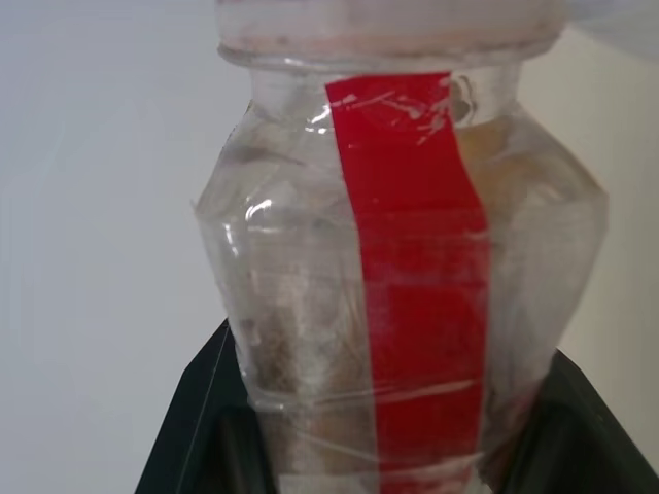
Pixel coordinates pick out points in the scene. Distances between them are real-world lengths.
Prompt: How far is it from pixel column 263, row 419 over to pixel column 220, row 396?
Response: 0.9 centimeters

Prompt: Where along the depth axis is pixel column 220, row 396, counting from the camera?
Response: 6.4 centimeters

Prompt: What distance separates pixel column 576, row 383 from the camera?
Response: 7.3 centimeters

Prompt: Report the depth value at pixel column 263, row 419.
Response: 6.9 centimeters

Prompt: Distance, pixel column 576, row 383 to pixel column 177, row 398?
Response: 7.4 centimeters

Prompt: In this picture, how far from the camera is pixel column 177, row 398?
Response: 7.9 centimeters

